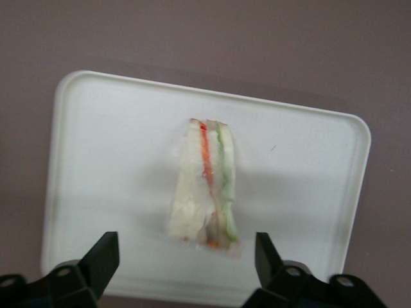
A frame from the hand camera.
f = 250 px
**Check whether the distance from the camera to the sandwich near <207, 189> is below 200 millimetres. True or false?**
False.

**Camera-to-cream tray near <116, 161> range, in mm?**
295 millimetres.

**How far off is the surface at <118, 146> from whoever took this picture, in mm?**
293 millimetres.

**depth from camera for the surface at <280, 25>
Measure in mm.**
293 millimetres.

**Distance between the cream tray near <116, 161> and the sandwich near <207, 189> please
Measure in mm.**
113 millimetres.

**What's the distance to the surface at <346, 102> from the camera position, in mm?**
307 millimetres.

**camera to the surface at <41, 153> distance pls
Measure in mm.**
291 millimetres.

